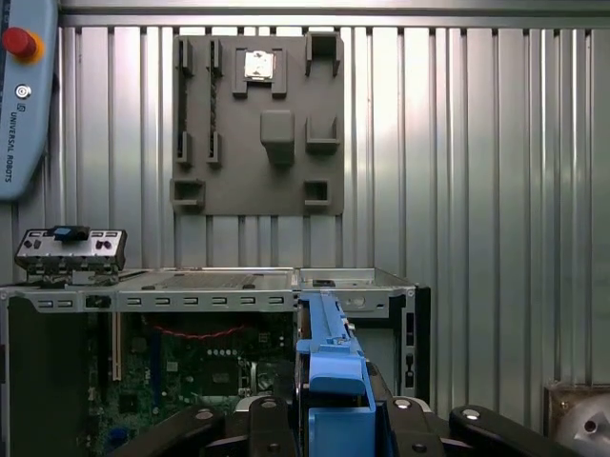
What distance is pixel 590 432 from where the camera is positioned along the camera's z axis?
0.442m

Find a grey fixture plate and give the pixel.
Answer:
(258, 125)

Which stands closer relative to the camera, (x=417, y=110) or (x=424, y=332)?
(x=424, y=332)

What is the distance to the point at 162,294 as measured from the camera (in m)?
0.290

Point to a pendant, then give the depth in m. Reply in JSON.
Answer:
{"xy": [24, 95], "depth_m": 0.421}

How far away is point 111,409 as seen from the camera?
443 millimetres

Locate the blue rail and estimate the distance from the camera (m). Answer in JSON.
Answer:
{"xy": [329, 357], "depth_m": 0.131}

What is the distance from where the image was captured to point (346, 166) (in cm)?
46.8

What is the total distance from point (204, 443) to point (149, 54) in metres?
0.485

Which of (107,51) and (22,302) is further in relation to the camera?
(107,51)

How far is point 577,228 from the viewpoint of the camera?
1.563 ft

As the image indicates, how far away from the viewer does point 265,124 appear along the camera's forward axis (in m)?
0.319

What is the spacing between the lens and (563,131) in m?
0.475

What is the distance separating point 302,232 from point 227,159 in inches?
5.03

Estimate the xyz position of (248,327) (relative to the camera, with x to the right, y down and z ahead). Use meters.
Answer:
(-0.067, 0.112, 0.445)

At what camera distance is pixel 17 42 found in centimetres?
40.5

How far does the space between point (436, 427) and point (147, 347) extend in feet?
1.351

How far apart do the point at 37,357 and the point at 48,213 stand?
19.5cm

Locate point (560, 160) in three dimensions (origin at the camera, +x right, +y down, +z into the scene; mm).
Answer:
(326, -93, 476)
